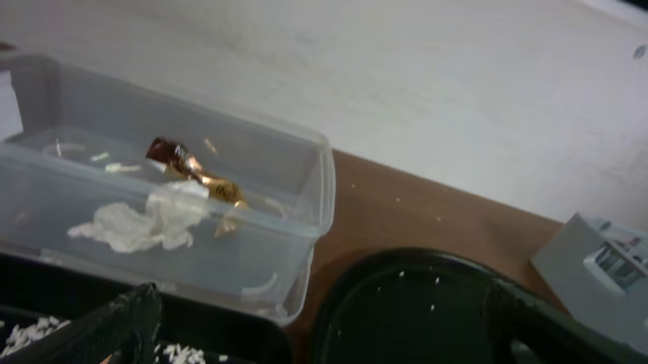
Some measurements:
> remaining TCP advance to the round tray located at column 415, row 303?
roughly 7.4 inches
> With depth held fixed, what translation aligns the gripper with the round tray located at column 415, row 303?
right 3.9 inches; down 7.9 inches
